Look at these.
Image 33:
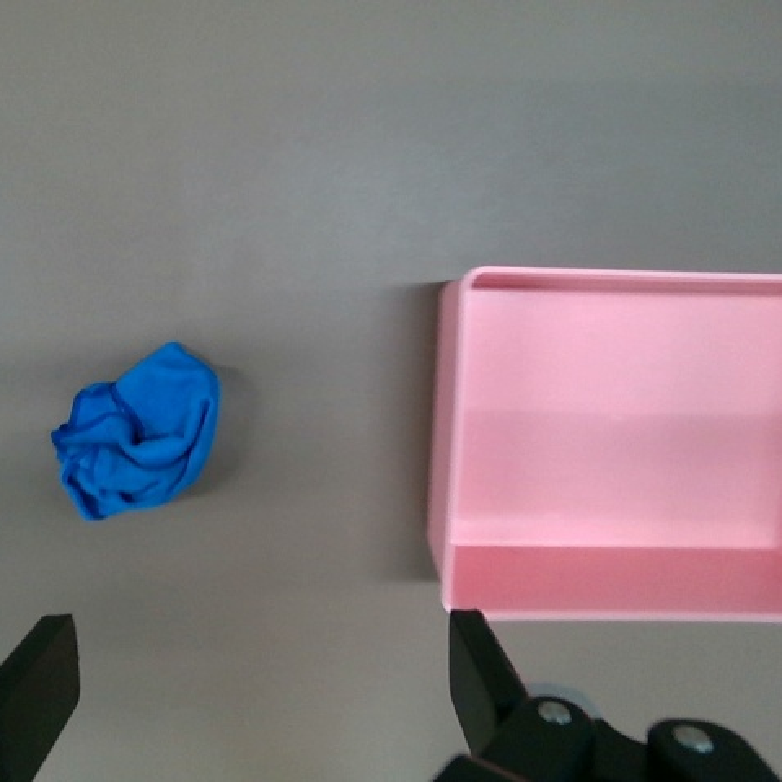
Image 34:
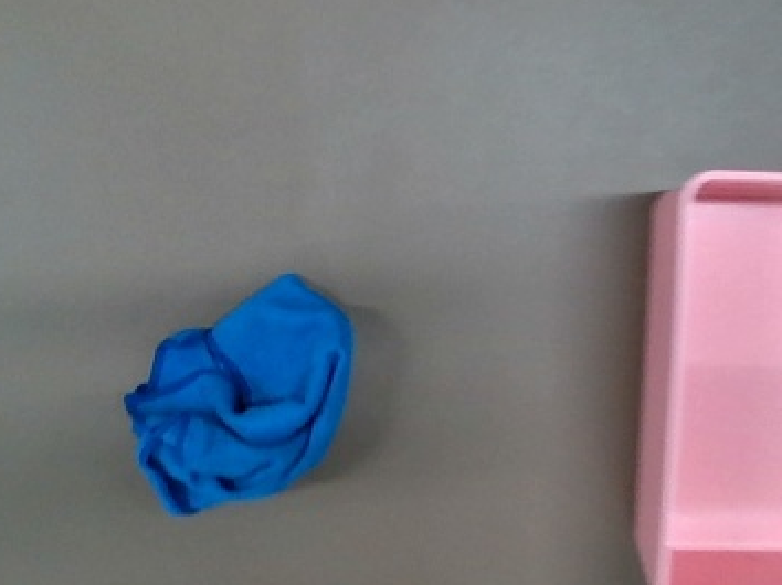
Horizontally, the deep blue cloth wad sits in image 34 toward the left.
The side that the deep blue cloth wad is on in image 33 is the left.
